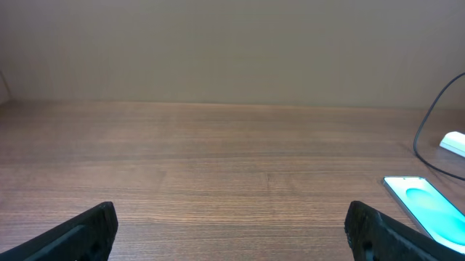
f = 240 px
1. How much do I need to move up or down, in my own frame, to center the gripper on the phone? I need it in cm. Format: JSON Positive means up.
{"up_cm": -17}
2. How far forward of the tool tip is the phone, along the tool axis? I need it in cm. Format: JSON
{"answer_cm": 16}
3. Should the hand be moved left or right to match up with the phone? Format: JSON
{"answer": "right"}
